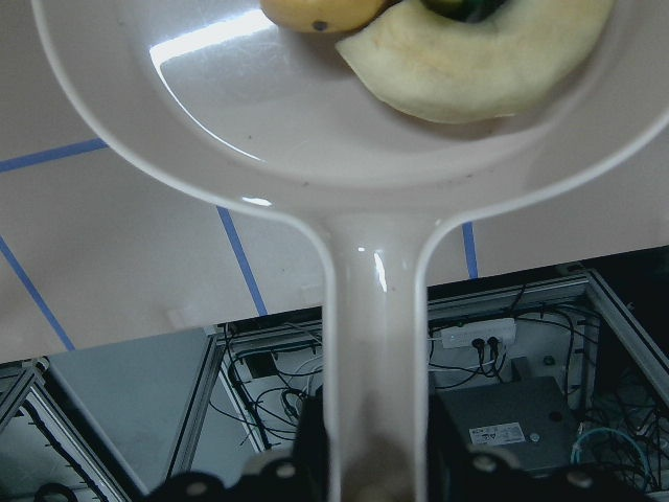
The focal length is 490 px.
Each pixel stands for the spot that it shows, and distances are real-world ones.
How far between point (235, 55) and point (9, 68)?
0.319 m

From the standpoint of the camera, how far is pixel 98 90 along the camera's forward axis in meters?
0.164

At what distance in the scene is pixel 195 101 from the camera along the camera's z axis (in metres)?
0.201

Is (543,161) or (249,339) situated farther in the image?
(249,339)

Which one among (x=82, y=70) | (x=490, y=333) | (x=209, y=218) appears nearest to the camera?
(x=82, y=70)

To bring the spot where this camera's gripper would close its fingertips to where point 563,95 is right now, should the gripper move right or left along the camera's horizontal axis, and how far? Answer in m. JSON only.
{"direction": "right", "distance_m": 0.077}

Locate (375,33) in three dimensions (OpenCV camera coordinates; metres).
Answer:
(0.016, -0.087, 0.192)

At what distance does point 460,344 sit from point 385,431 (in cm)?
132.1

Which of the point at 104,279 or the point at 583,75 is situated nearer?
the point at 583,75

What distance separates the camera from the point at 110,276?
1.693ft

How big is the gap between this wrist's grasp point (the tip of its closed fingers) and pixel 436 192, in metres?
0.085

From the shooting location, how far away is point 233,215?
482 mm

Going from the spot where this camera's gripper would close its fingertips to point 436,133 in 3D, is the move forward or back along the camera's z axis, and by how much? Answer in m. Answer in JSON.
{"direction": "forward", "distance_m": 0.036}

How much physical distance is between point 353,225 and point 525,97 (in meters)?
0.092

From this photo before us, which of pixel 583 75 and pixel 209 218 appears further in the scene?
pixel 209 218

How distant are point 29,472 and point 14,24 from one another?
5.914ft

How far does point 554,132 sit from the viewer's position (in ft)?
0.607

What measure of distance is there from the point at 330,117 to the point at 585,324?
139.3 cm

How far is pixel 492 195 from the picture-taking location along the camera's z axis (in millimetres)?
158

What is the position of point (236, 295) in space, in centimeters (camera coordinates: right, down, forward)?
(-10.8, 4.7, 52.9)

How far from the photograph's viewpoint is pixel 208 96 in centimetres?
20.2

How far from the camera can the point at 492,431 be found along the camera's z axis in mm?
1277

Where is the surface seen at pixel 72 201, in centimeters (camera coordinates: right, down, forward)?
(-25.6, -5.0, 47.2)

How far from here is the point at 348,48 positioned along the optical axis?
0.196m

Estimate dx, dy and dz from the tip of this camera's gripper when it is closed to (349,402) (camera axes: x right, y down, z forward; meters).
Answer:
(-0.008, -0.016, -0.025)

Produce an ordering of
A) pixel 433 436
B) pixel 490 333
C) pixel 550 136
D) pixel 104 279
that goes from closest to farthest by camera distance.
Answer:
pixel 433 436
pixel 550 136
pixel 104 279
pixel 490 333

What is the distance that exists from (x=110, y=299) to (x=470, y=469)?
50.4cm
